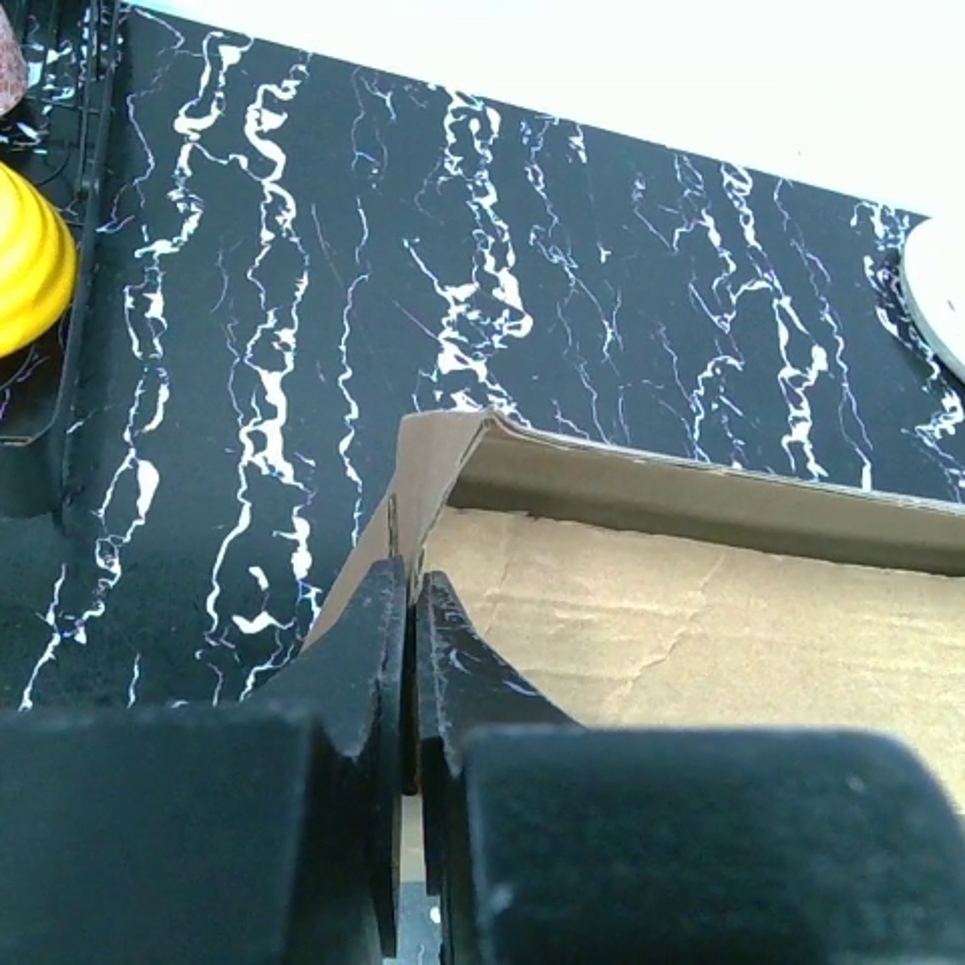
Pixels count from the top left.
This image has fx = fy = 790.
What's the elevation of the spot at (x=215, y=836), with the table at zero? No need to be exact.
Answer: roughly 28cm
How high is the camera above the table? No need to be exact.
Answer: roughly 32cm
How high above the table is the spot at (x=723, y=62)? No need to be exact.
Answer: roughly 5cm
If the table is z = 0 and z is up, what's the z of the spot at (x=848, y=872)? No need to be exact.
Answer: roughly 29cm
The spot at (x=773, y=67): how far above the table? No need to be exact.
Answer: roughly 6cm
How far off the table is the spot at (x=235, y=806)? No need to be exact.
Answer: roughly 28cm
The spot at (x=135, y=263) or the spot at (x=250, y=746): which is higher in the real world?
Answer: the spot at (x=250, y=746)
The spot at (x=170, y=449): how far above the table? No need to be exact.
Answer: roughly 0cm
